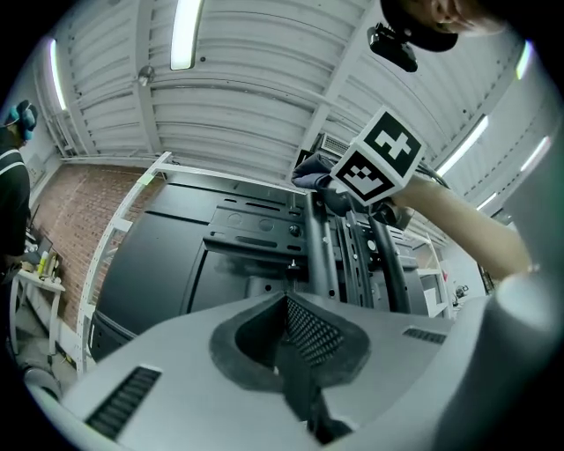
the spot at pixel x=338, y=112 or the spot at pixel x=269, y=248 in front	The spot at pixel x=269, y=248.
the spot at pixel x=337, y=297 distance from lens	18.3 centimeters.
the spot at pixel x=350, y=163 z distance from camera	12.3 centimeters.
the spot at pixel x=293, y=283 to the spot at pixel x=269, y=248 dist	9.6 centimeters.
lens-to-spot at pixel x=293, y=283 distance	27.5 centimeters.
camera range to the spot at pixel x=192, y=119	121.2 centimeters.
